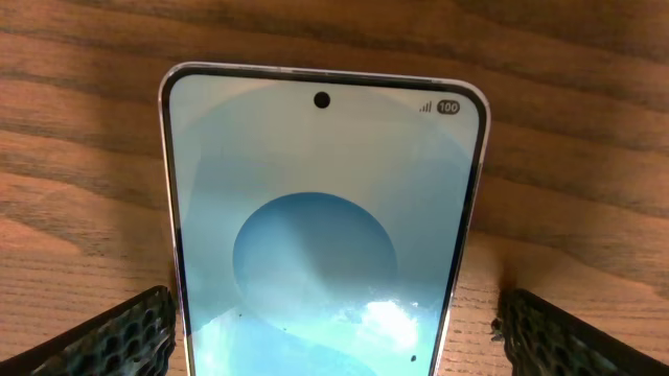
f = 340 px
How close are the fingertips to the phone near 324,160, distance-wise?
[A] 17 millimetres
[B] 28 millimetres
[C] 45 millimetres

[C]

